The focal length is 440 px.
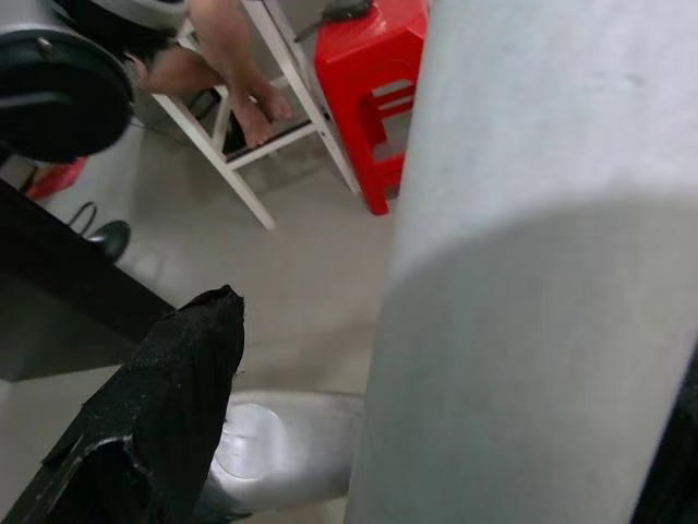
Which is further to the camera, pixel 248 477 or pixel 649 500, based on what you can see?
pixel 248 477

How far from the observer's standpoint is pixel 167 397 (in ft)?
0.219

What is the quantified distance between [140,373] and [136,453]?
0.048ft

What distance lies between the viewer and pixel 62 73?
0.207 meters

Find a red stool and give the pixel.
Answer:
(376,82)

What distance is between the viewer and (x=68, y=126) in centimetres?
22.4

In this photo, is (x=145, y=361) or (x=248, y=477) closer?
(x=145, y=361)

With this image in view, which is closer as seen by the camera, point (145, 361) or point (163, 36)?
point (145, 361)

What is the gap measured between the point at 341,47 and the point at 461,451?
0.970 metres

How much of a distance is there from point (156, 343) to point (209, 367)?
0.010 m

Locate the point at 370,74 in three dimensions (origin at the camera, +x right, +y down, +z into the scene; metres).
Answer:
(0.043, -0.385, 0.927)

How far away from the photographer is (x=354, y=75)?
0.931 m

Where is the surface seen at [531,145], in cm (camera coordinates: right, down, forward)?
(2.3, -1.4, 5.6)

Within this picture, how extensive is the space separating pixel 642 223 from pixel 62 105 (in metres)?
0.250

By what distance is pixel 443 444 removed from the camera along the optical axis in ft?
0.205

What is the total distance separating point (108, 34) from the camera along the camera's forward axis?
235 mm

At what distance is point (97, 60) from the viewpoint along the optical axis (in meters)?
0.213

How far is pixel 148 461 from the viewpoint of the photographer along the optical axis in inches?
2.42
